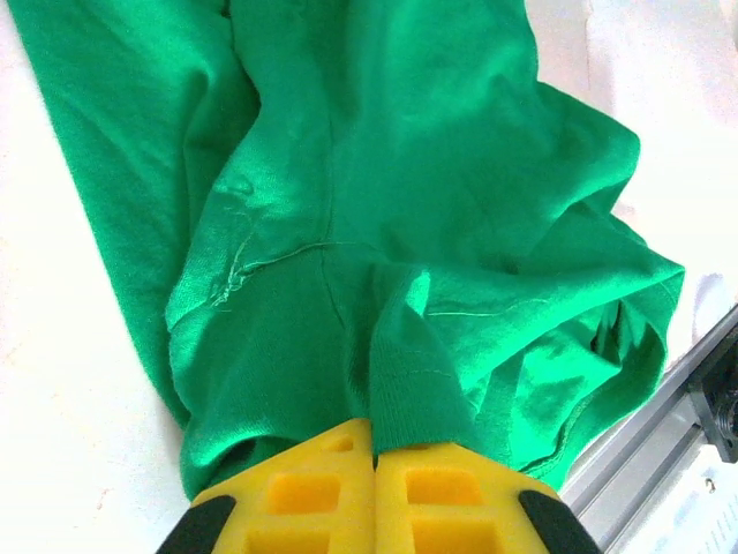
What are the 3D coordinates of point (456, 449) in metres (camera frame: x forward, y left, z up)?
(0.076, -0.014, -0.029)

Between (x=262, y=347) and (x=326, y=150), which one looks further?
(x=326, y=150)

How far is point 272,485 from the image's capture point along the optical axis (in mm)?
67

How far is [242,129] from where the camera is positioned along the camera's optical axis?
184 mm

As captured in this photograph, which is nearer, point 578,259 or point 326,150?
point 326,150

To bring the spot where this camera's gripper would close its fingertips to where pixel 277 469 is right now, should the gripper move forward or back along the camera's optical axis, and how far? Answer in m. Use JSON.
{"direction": "back", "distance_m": 0.022}

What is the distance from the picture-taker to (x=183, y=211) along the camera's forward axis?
0.17 m

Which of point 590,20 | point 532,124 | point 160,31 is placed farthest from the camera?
point 590,20

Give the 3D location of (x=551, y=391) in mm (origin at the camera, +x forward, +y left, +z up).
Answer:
(238, -96, -61)

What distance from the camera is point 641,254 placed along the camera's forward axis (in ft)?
0.73

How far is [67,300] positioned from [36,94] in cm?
7.4

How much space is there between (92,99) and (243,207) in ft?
0.23

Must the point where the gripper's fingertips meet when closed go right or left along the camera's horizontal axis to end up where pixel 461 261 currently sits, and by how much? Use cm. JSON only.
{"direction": "right", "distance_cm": 4.0}

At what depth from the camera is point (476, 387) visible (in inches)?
7.92

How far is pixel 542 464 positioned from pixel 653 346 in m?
0.10

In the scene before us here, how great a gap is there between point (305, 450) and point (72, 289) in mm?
122

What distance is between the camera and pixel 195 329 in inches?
5.99

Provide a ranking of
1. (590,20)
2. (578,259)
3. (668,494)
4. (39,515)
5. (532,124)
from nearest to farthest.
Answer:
(39,515), (578,259), (532,124), (668,494), (590,20)

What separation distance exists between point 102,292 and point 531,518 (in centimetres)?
15.5

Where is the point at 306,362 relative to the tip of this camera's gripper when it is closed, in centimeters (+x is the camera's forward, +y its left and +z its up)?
(5.0, 2.2, 0.8)

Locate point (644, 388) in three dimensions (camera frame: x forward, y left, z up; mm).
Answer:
(267, -163, -66)

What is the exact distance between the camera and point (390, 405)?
85 millimetres

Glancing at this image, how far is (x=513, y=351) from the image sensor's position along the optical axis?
0.648 feet

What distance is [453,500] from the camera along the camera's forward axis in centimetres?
7.2

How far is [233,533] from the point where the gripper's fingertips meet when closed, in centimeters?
4.2

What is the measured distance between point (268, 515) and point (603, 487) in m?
0.28

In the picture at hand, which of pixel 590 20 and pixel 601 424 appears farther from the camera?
pixel 590 20
